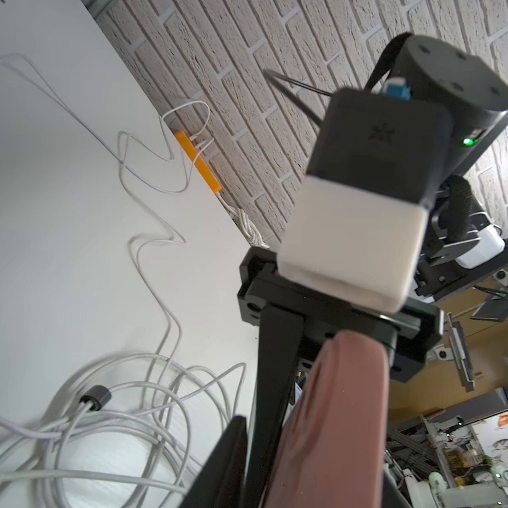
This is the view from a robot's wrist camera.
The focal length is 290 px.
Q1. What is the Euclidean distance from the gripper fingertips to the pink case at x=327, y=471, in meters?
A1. 0.045 m

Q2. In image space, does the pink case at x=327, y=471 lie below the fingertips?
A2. yes

